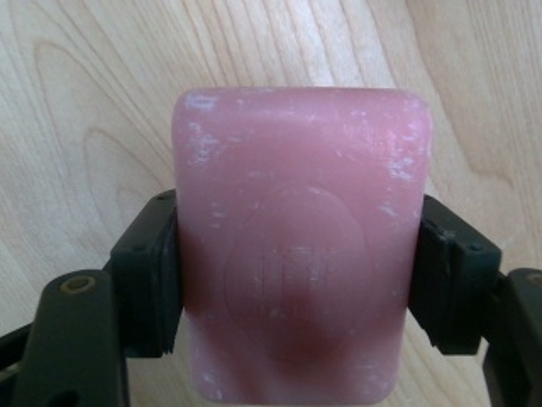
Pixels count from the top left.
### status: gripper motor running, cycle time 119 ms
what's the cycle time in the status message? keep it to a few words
119 ms

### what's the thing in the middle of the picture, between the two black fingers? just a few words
a pink bar of soap

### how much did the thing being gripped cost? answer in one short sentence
i can't tell its price from the photo.

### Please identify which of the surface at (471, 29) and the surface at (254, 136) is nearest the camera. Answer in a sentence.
The surface at (254, 136) is nearer.

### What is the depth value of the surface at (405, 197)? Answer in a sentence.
I'd say 0.063 meters.

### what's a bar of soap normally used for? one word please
washing

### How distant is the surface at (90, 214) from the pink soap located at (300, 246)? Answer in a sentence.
I'd say 0.092 meters.

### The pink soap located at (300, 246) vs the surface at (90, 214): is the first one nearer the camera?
Yes

